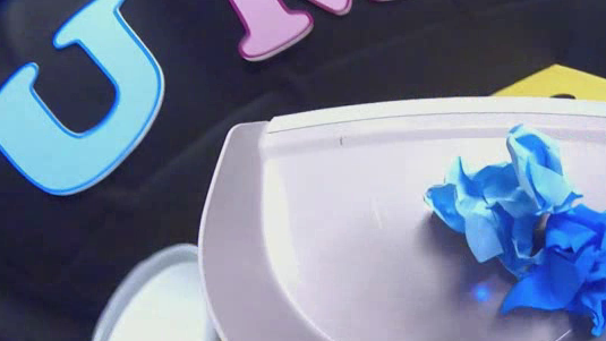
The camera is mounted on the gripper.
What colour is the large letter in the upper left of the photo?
Light blue
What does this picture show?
A pale dustpan-like tray holding crumpled blue paper sits on a dark surface, with colourful letter cut-outs and part of a yellow object nearby.
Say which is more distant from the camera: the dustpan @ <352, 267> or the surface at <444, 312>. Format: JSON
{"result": "dustpan @ <352, 267>"}
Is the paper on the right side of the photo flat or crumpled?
Crumpled
